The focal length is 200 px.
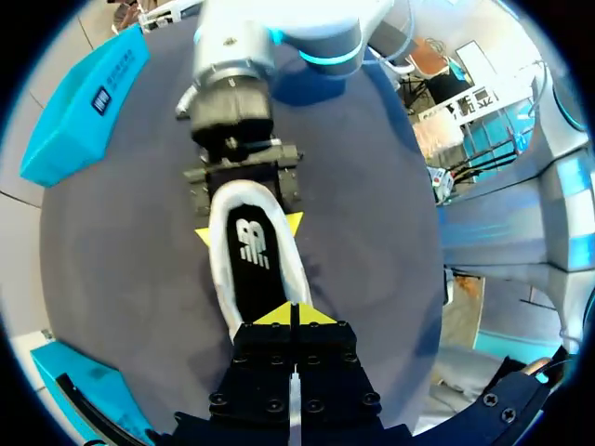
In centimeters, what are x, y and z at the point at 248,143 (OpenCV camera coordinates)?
(-4.6, -8.1, 17.4)

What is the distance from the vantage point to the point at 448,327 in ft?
3.77

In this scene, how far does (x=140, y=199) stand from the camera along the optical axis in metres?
0.23

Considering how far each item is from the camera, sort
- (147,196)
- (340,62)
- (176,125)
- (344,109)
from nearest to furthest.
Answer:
(340,62)
(147,196)
(176,125)
(344,109)

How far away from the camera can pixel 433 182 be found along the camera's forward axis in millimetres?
831

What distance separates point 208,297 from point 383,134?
40.0cm

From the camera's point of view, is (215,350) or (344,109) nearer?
(215,350)

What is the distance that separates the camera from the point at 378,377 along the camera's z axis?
0.25 m

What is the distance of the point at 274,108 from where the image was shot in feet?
0.94

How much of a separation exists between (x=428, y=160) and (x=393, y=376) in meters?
1.62

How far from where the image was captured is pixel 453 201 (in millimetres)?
570

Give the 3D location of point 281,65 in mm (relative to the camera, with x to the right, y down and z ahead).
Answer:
(-31, -340, 308)

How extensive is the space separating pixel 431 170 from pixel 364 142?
33.23 inches

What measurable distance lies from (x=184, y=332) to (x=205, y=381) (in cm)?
9.0

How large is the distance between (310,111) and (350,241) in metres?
0.23

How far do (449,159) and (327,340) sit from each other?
6.779ft

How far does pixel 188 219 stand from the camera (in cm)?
24.2

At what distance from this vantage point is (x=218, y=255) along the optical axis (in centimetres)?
16.7

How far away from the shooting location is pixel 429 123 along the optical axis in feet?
3.89

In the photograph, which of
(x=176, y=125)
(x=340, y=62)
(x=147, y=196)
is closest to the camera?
(x=340, y=62)

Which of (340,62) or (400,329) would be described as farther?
(400,329)

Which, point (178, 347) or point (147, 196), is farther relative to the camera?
point (147, 196)

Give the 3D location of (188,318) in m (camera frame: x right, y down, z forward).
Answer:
(-0.150, 0.126, 0.222)
